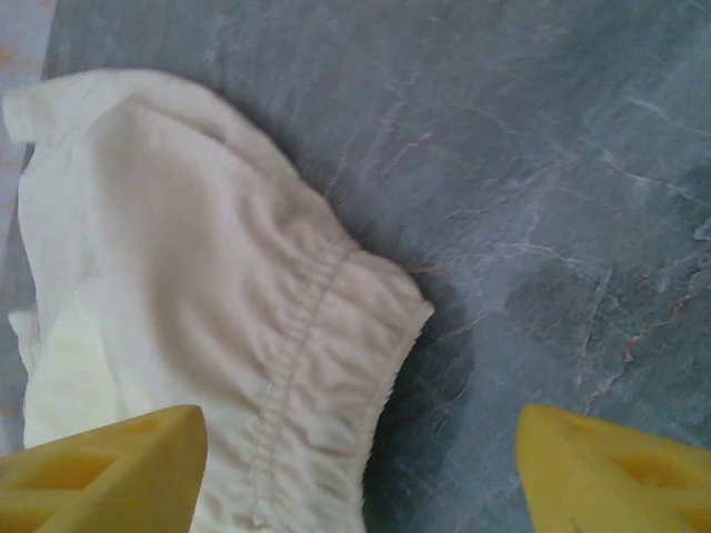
The approach depth from the fingertips to the gathered elastic waist seen at (289, 344) is about 5.3 cm.
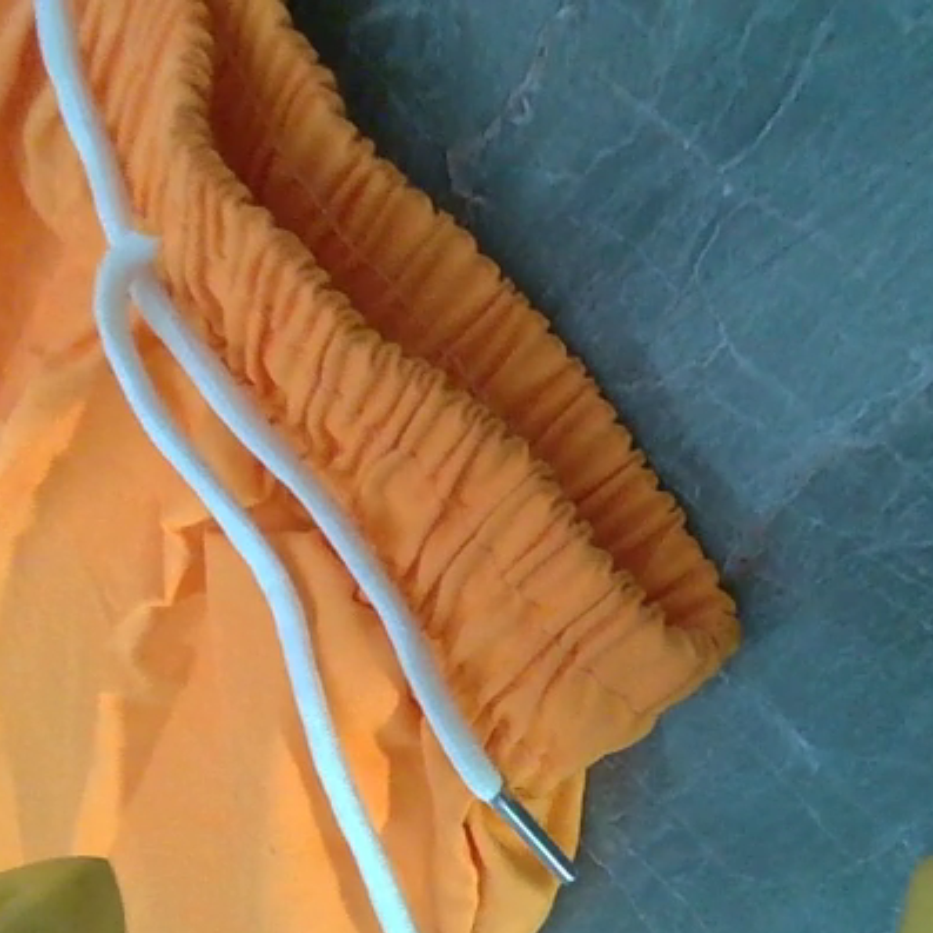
The approach depth from the fingertips to the thin white drawstring seen at (294, 631) is about 5.1 cm.
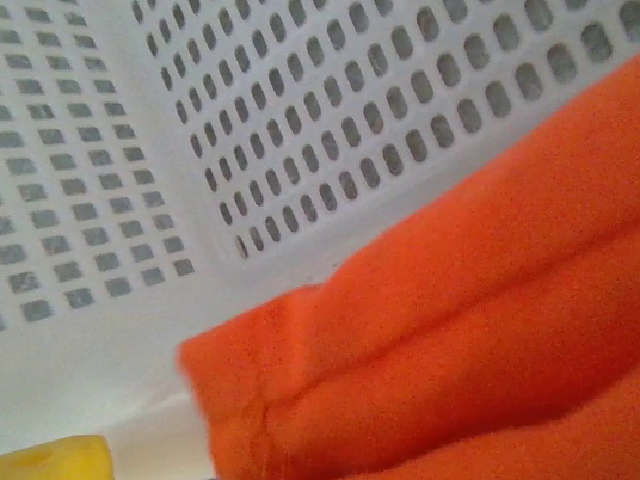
The approach depth from the fingertips to the white basket seen at (137, 143) is about 13.5 cm.
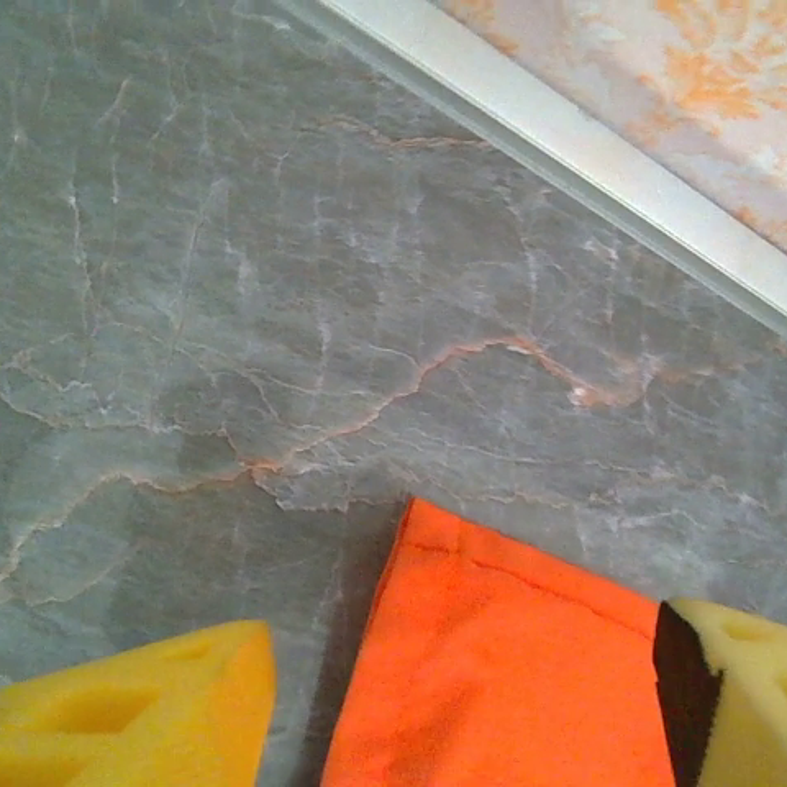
The approach depth from the fingertips to the rail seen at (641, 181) is about 15.1 cm.
